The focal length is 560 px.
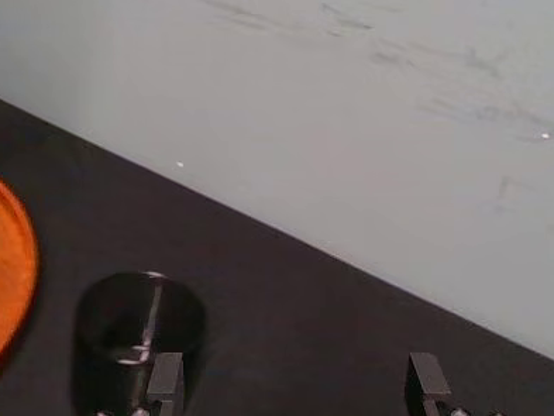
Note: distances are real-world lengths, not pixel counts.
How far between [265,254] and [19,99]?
301 mm

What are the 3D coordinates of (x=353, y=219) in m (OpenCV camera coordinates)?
(0.061, 0.009, 0.445)

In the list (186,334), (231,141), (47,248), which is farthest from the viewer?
(231,141)

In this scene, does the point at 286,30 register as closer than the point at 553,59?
No

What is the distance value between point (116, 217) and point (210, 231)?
0.244 feet

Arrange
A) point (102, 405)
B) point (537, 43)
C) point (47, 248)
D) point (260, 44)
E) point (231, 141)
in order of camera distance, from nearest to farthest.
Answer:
point (102, 405) < point (537, 43) < point (47, 248) < point (260, 44) < point (231, 141)

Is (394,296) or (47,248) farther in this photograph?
(394,296)

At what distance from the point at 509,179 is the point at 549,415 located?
0.522ft

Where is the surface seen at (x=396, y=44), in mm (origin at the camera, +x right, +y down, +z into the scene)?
(82, -113, 380)

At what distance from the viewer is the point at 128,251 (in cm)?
40.2

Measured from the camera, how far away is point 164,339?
1.053ft

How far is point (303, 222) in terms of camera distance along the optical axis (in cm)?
46.3

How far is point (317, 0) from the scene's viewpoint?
390 mm

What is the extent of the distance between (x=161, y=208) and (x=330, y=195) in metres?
0.139

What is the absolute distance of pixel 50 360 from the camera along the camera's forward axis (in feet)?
1.013

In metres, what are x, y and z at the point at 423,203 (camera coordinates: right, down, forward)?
(0.110, -0.003, 0.417)

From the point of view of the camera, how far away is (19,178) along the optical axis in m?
0.445

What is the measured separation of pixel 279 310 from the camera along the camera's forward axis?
389 millimetres

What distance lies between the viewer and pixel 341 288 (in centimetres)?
42.8

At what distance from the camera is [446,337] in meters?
0.406

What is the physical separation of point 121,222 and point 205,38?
0.517 feet

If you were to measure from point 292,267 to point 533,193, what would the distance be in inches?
7.18
